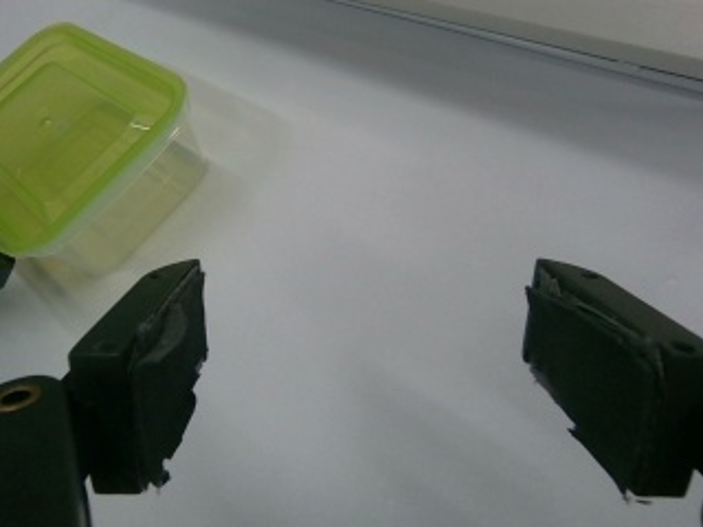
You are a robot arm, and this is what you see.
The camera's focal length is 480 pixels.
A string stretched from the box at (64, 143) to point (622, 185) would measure 24.8cm.
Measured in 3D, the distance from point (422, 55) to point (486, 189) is 9.5cm.
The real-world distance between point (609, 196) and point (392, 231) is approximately 8.8cm.
